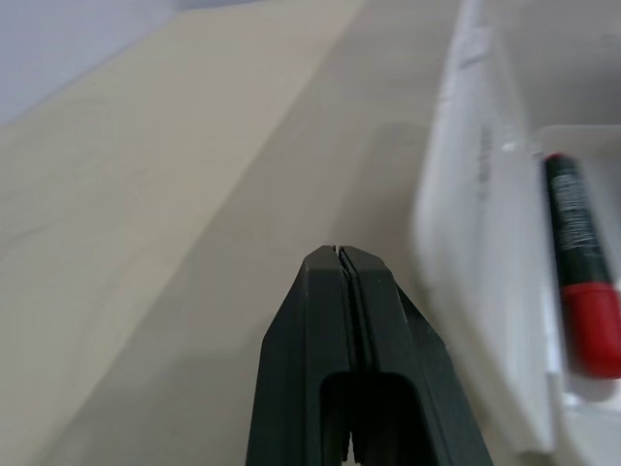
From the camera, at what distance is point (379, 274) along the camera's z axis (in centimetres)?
7.4

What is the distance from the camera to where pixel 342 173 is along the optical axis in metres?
0.24

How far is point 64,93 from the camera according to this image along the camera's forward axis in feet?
1.50

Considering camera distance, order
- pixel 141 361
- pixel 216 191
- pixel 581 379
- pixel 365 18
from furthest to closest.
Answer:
1. pixel 365 18
2. pixel 216 191
3. pixel 141 361
4. pixel 581 379

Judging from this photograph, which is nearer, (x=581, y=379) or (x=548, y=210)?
(x=581, y=379)

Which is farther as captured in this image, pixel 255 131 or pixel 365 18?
pixel 365 18

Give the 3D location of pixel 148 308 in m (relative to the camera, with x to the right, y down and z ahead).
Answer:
(-0.080, 0.037, 0.188)

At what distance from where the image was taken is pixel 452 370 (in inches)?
2.40

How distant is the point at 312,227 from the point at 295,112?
0.465ft

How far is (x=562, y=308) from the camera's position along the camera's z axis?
5.61 inches

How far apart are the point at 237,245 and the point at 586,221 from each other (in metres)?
0.17

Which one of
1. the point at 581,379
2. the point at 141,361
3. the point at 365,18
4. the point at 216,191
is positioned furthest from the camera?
the point at 365,18

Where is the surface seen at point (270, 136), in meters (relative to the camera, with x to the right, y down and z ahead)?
(-0.030, -0.075, 0.291)

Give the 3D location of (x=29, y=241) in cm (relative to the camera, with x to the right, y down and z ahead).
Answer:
(-18.4, 0.5, 24.7)

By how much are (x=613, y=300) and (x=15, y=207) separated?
0.36 m

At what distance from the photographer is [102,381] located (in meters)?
0.16

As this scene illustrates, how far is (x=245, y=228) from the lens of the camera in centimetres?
22.0

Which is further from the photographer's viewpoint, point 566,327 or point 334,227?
point 334,227

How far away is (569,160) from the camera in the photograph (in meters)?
0.19

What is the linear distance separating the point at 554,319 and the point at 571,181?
0.07 m

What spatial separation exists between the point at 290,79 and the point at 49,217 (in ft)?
0.78

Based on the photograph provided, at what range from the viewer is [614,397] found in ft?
0.40
